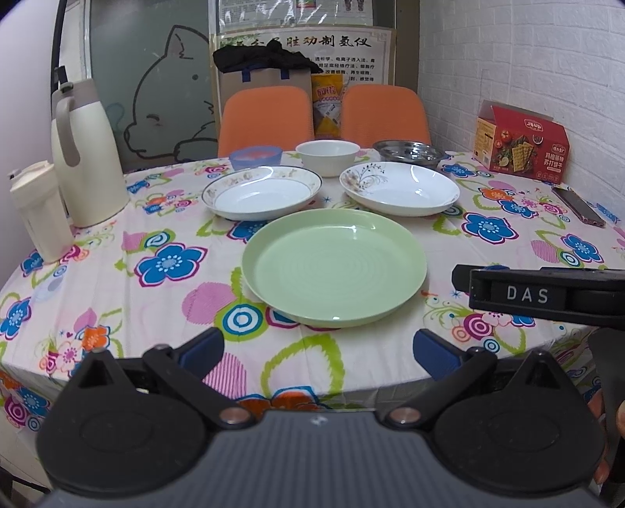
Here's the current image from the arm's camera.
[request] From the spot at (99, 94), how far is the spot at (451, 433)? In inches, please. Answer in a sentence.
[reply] The actual distance between the spot at (99, 94) and the spot at (451, 433) is close to 79.5 inches.
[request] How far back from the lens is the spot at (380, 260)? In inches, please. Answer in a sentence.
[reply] The z-distance from the camera to the spot at (380, 260) is 11.7 inches.
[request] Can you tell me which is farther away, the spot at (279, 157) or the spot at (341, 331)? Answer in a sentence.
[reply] Of the pair the spot at (279, 157) and the spot at (341, 331), the one farther out is the spot at (279, 157).
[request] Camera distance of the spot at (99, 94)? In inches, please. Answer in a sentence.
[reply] The distance from the camera to the spot at (99, 94) is 44.7 inches.
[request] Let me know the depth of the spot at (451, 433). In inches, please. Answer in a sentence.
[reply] The distance from the camera to the spot at (451, 433) is 1.9 inches.
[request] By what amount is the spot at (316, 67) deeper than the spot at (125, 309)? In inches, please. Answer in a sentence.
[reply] Subtracting the depth of the spot at (125, 309) from that of the spot at (316, 67) gives 34.4 inches.
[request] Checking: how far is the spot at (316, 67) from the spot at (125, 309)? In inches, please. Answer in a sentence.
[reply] The direct distance between the spot at (316, 67) and the spot at (125, 309) works out to 50.4 inches.
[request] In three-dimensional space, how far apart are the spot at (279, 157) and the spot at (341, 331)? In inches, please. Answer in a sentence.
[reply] The spot at (279, 157) and the spot at (341, 331) are 14.2 inches apart.
